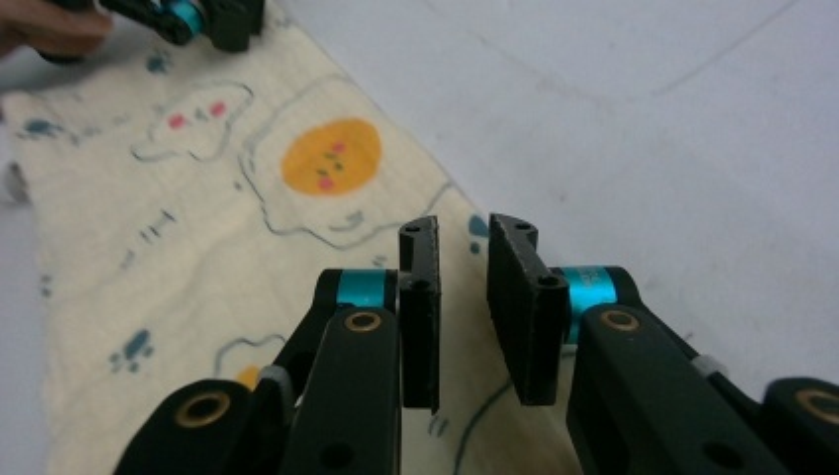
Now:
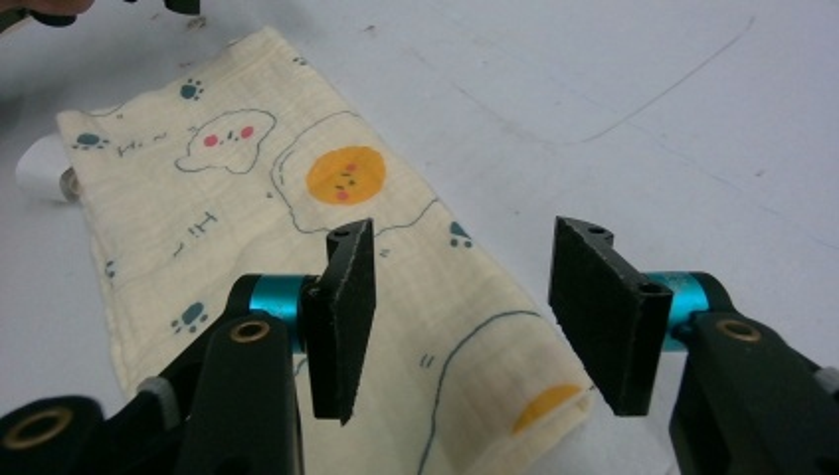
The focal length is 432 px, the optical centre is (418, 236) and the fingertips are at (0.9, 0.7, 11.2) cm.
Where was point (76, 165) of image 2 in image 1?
[21, 157]
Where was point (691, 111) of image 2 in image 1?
[817, 40]
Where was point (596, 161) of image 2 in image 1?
[673, 119]
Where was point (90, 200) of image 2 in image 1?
[35, 200]
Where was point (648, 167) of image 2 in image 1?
[753, 123]
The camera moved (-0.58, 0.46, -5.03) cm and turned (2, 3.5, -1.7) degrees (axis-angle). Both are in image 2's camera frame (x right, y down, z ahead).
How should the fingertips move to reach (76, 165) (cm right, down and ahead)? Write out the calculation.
Match in image 1: (21, 157)
Lens distortion: small
With the camera's turn undone = (21, 157) rotated by (-2, -3.5, 1.7) degrees = (-25, 155)
Parallax in x = -25 − 76 = -101 px
Pixels from centre = -25 − 418 = -443 px
Depth = (focal length × move right − pixels from centre × move ahead) / parallax = (432 × (-0.58) − (-443) × (-5.03)) / (-101) = (-250.56 − 2228.29) / (-101) = -2478.85 / (-101) = 24.5 cm
Right of the camera ≈ -19.7 cm
Down from the camera ≈ -4.1 cm
Offset = (right, down, depth) − fingertips = (-19.7, -4.1, 24.5) − (0.9, 0.7, 11.2) = (-20.6, -4.8, 13.3) cm
Between the fingers? no
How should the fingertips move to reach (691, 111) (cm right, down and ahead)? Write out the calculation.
Match in image 1: (817, 40)
Lens distortion: small
With the camera's turn undone = (817, 40) rotated by (-2, -3.5, 1.7) degrees = (771, 78)
Parallax in x = 771 − 691 = 80 px
Pixels from centre = 771 − 418 = 353 px
Depth = (focal length × move right − pixels from centre × move ahead) / parallax = (432 × (-0.58) − 353 × (-5.03)) / 80 = (-250.56 − (-1775.59)) / 80 = 1525.03 / 80 = 19.1 cm
Right of the camera = (x − centre x) × depth / focal length = (691 − 418) × 19.1 / 432 = 12.1 cm
Down from the camera = (y − centre y) × depth / focal length = (111 − 236) × 19.1 / 432 = -5.5 cm
Offset = (right, down, depth) − fingertips = (12.1, -5.5, 19.1) − (0.9, 0.7, 11.2) = (11.2, -6.2, 7.9) cm
Between the fingers? no
